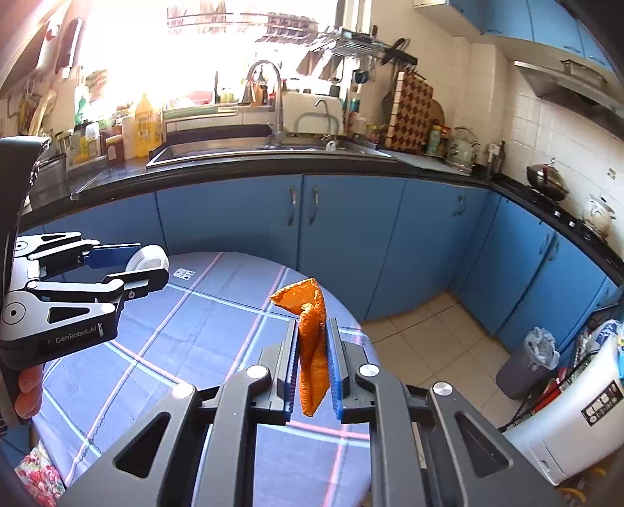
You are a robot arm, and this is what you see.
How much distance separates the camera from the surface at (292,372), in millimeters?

Depth: 81 millimeters.

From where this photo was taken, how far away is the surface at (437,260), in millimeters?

About 1088 millimeters from the camera.

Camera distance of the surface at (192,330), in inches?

Depth: 13.2 inches.

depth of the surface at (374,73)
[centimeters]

About 90.2 centimeters.

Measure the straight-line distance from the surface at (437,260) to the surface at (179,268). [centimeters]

I'd say 111.4 centimeters.

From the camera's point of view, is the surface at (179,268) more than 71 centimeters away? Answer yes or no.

no

